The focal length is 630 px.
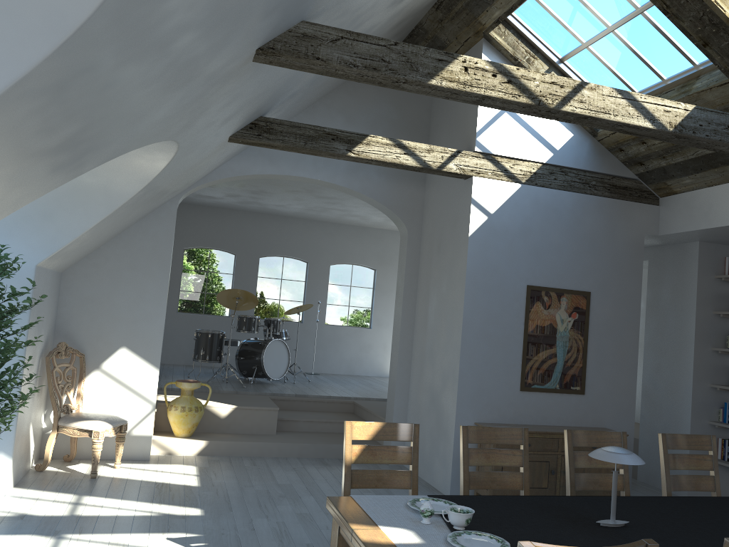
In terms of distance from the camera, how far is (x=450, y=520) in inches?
106

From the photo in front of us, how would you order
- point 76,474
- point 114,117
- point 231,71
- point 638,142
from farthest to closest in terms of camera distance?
point 638,142, point 76,474, point 231,71, point 114,117

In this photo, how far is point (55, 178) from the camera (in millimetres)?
3365

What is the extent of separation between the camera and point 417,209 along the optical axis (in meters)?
7.36

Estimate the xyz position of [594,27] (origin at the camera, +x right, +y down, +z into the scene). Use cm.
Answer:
(209, -223, 572)

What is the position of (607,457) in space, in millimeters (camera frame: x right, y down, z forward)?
(1118, 847, 2904)

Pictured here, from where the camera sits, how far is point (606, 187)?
6622mm

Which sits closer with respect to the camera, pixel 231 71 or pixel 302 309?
pixel 231 71

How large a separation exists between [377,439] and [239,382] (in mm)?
6113

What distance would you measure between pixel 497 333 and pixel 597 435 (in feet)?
6.71

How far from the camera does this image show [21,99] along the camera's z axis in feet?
7.45

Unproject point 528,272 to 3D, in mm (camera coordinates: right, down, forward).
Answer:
(1637, -11, 6299)

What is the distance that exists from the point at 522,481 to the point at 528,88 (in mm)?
2515

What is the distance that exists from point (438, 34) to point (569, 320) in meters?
3.28

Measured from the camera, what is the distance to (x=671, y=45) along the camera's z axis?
5.37m

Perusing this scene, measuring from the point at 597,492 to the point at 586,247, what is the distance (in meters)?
2.40

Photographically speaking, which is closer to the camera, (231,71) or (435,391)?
(231,71)

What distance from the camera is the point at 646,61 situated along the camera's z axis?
5.69 meters

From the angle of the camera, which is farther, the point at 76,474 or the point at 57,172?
the point at 76,474

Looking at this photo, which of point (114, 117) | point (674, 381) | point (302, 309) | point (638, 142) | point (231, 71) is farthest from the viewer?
point (302, 309)

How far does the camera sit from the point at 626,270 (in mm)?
6626

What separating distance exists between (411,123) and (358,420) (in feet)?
12.3

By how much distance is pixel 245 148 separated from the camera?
22.2 ft
